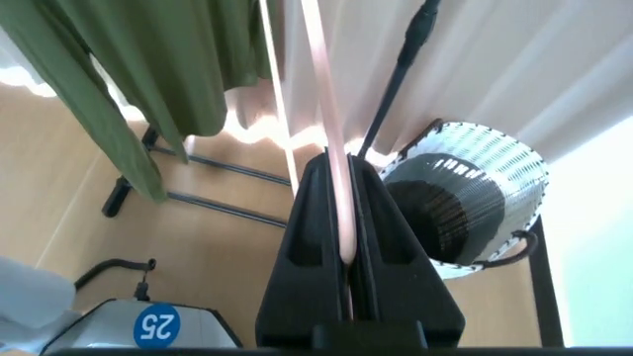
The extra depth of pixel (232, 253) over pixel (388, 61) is 20.1cm.
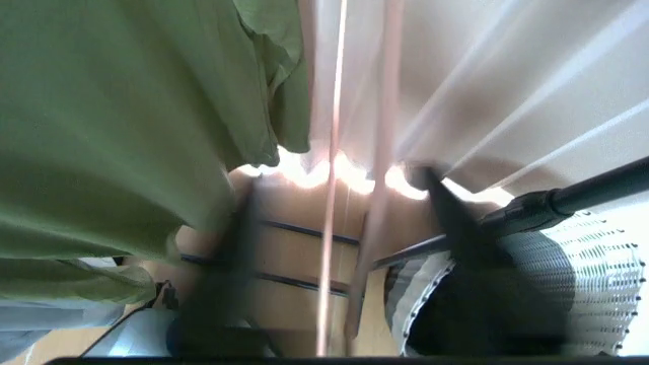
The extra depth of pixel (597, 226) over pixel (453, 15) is 22.9cm.
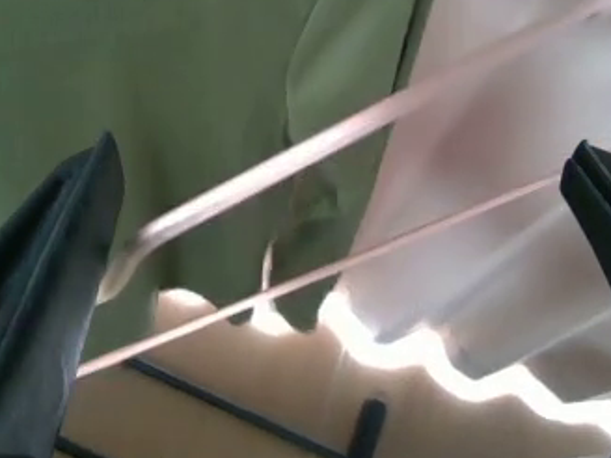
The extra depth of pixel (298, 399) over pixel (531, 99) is 56.3cm.
